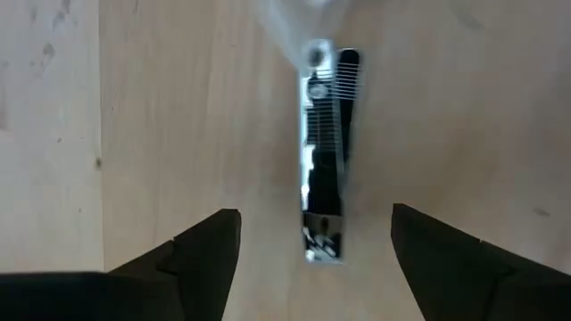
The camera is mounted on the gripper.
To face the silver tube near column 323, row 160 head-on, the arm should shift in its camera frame up.
